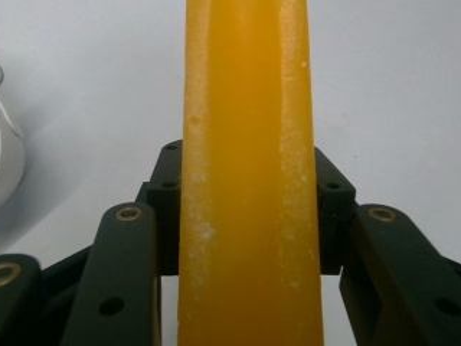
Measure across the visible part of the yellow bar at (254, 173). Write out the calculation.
Actual span ≈ 3.2 cm
Endpoints: (182, 173), (314, 173)
Apparent span = 314 - 182 = 132 px
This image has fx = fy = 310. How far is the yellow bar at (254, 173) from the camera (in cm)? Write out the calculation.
Depth = focal length · actual span / apparent span = 310 · 3.2 / 132 = 7.5 cm
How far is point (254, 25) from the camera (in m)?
0.079
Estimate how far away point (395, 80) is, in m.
0.241
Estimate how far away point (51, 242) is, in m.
0.195
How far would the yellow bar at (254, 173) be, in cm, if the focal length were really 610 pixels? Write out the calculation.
Depth = focal length · actual span / apparent span = 610 · 3.2 / 132 = 14.8 cm
